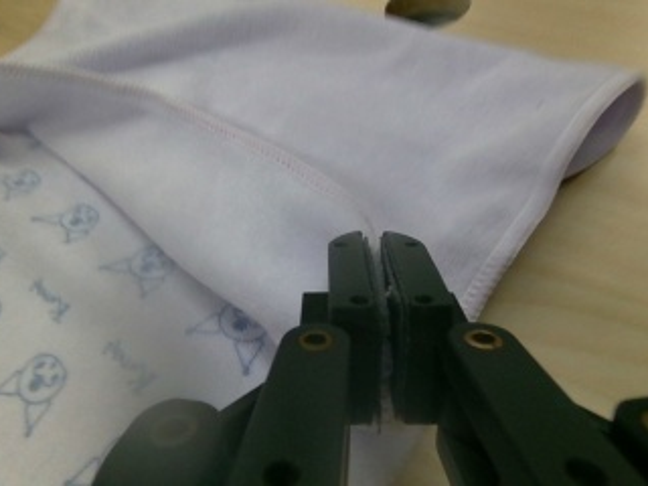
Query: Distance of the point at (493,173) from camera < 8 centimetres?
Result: No
